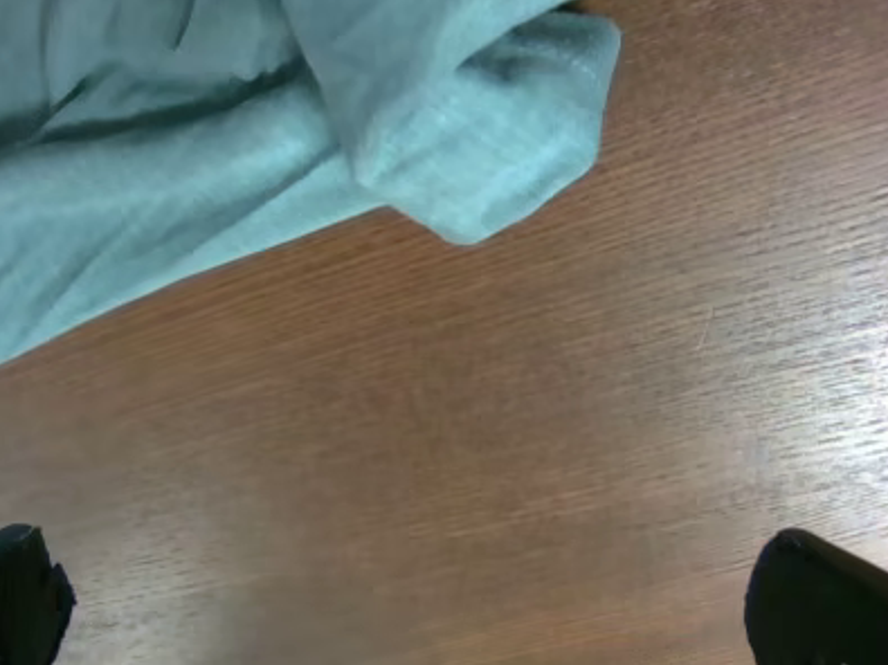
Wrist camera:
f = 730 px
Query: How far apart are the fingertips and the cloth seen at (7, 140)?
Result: About 21 cm straight-line.
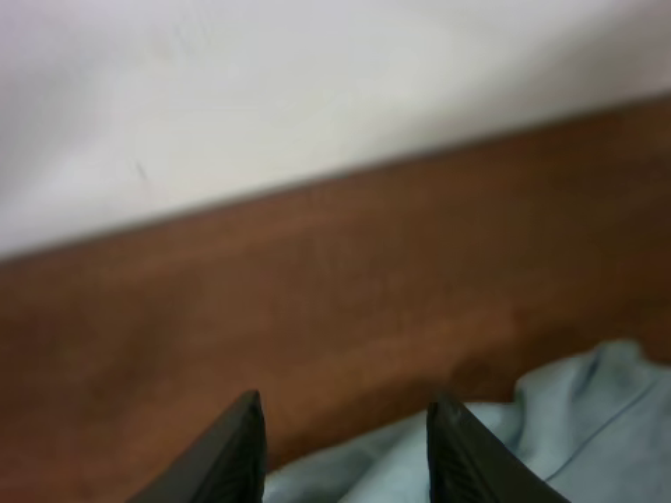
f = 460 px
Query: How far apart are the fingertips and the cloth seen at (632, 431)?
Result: About 16 cm straight-line.
